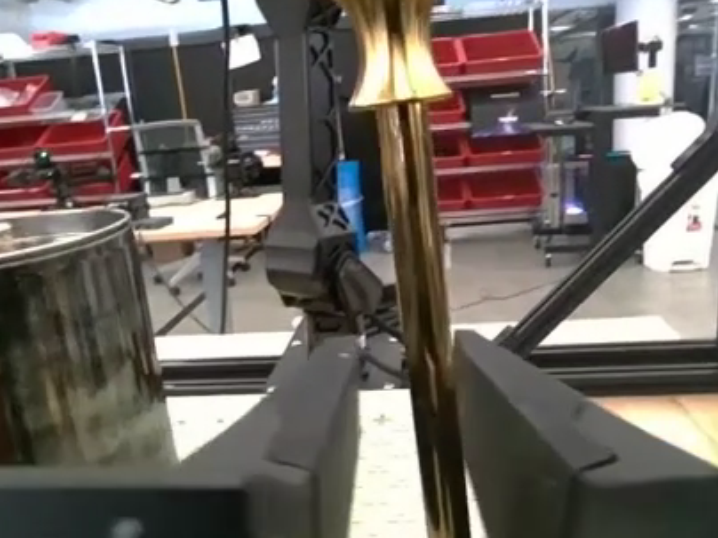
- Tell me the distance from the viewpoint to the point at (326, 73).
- Looks like 49 cm.
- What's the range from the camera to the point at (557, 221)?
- 412 cm from the camera.
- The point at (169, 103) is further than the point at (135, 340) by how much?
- It's 436 cm farther away.
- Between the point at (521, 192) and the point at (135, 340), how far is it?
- Somewhere around 448 cm.
